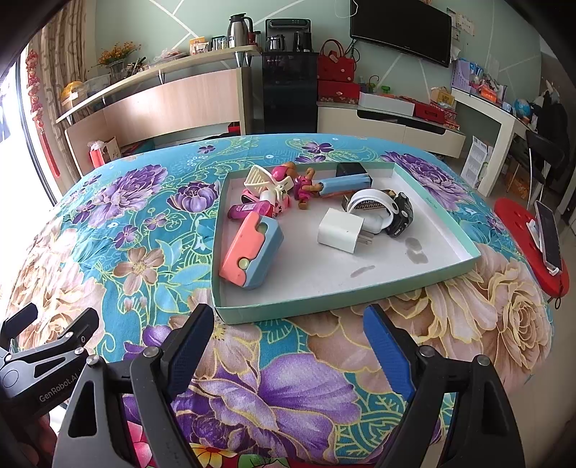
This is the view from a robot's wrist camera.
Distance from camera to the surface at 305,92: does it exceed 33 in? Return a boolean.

true

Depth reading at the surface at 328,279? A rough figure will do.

8 in

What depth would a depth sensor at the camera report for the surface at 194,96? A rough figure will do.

45 in

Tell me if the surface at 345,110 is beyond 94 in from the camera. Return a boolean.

false

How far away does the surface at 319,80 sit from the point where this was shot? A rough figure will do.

46 in

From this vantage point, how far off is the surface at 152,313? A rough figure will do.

7 in

